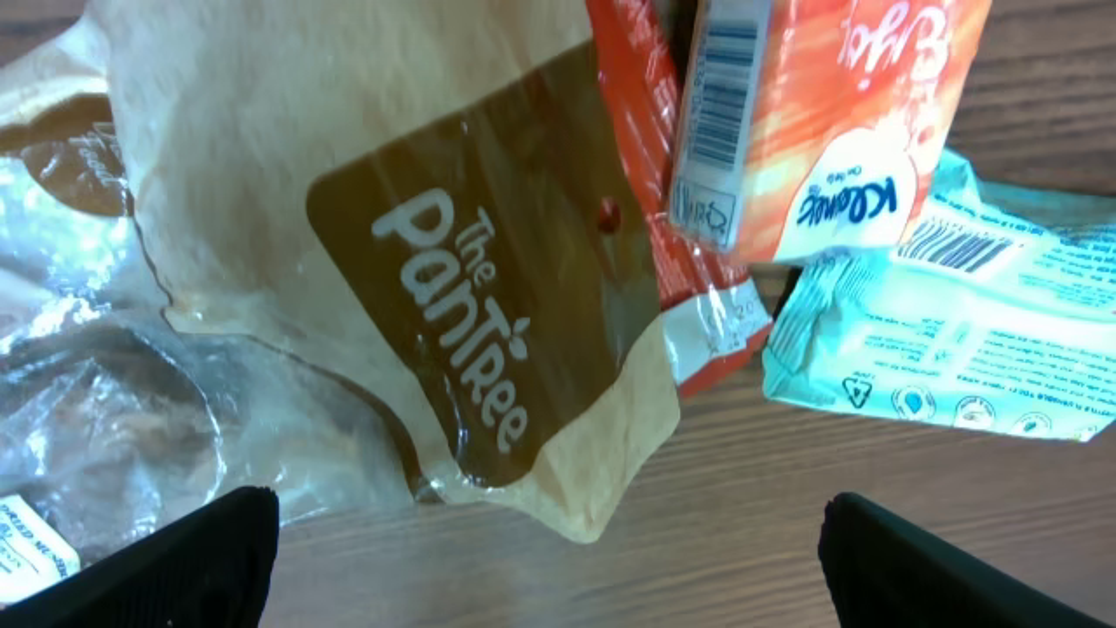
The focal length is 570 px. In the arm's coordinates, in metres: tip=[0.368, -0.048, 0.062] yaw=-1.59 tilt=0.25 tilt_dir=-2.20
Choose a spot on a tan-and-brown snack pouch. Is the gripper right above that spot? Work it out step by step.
Tan-and-brown snack pouch: pixel (346, 227)
Where the gripper would land: (502, 309)
Gap right in the image ≈ -0.029 m
Gap up in the image ≈ 0.041 m
Image right, in the arm's axes = (cos(yaw), sin(yaw)) = (cos(-1.59), sin(-1.59)) = (-0.019, -1.000)
Image up, in the arm's axes = (-sin(yaw), cos(yaw)) = (1.000, -0.019)
Move = gap right * image right + gap up * image up = -0.029 * (-0.019, -1.000) + 0.041 * (1.000, -0.019) = (0.042, 0.028) m
New position = tip + move = (0.368, -0.048) + (0.042, 0.028) = (0.410, -0.020) m
Length of the move = sqrt(0.042^2 + 0.028^2) = 0.050 m
Lined up (within 0.02 m)? 0.050 >= 0.02, so no
